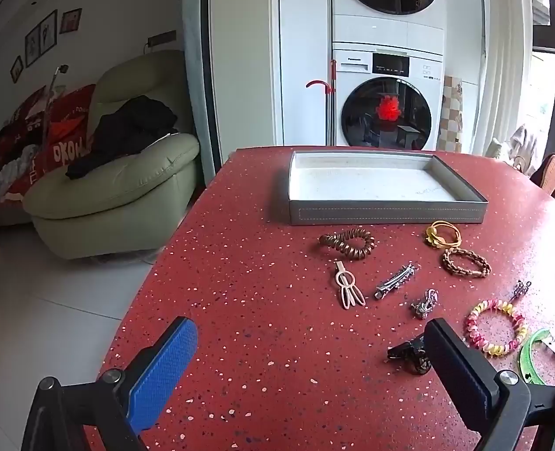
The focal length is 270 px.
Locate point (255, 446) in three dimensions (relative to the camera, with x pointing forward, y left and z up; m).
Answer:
(0.135, 0.020, -0.145)

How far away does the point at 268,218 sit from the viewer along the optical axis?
0.375 m

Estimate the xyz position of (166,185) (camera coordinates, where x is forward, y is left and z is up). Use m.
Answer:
(0.969, 0.426, 0.155)

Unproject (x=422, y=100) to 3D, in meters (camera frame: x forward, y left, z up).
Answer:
(1.168, -0.741, 0.678)

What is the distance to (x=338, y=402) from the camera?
156 millimetres

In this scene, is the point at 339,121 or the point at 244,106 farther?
the point at 339,121

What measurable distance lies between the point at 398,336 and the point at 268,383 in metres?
0.114

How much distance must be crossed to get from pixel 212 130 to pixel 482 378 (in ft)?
4.144

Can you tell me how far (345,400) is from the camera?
157 mm

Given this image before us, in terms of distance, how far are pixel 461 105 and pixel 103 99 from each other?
7.093 feet

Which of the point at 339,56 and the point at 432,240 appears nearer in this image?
the point at 432,240

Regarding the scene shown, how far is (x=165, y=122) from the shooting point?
1.237 meters

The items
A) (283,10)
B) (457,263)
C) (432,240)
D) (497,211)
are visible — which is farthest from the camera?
(283,10)

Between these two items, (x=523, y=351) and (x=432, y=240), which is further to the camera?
(x=432, y=240)

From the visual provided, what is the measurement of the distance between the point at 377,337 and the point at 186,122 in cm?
144.5

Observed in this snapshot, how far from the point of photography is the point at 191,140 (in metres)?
1.122

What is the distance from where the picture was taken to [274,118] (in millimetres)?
1106

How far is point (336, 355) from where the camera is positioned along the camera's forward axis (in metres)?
0.191

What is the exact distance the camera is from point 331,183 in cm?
44.9

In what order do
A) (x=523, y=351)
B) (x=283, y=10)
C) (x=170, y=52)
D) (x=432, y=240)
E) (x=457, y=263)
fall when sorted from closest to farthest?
(x=523, y=351) < (x=457, y=263) < (x=432, y=240) < (x=283, y=10) < (x=170, y=52)

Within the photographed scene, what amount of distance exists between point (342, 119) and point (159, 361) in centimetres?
141.7

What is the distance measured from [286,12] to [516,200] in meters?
1.313

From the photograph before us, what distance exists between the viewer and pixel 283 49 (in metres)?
1.180
